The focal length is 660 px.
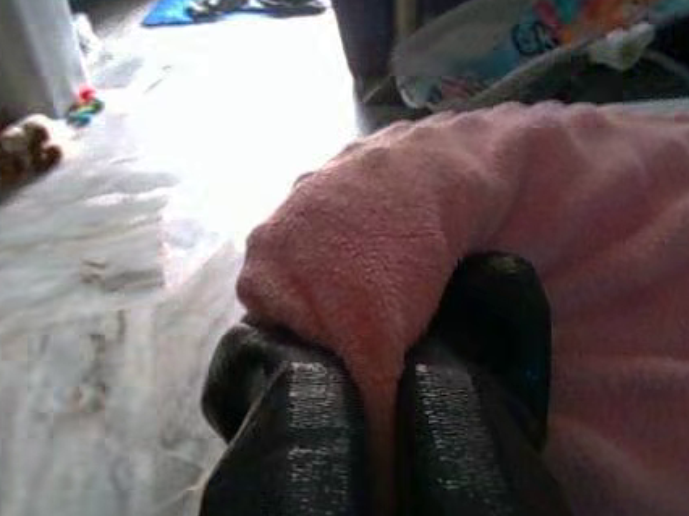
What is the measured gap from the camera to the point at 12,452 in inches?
38.01

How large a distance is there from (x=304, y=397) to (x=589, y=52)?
1314 mm

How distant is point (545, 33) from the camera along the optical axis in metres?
1.471

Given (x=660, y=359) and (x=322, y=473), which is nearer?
(x=322, y=473)

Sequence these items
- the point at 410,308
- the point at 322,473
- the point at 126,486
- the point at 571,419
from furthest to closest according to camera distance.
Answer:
1. the point at 126,486
2. the point at 571,419
3. the point at 410,308
4. the point at 322,473

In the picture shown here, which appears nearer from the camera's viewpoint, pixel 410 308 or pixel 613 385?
pixel 410 308

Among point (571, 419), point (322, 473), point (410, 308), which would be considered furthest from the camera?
point (571, 419)

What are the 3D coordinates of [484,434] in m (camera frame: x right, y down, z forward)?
(0.014, 0.018, 0.066)

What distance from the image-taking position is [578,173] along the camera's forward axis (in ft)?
0.388

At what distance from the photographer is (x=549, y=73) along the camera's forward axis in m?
1.280

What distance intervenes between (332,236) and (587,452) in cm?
5.2

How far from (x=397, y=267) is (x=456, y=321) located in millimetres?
15

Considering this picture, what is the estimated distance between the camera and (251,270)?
0.092 meters

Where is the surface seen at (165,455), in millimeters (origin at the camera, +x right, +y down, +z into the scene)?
(-262, 290, 947)

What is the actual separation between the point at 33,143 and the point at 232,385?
1.704 m

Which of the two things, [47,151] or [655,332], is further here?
[47,151]

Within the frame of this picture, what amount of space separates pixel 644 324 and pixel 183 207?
4.535 ft

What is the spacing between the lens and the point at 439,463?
6.2 centimetres

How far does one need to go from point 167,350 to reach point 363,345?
1.083m

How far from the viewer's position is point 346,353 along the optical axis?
0.254 ft

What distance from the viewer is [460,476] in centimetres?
6.1

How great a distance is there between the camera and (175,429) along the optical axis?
980 millimetres

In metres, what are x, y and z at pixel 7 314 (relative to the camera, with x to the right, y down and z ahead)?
(-0.626, 0.105, 1.204)
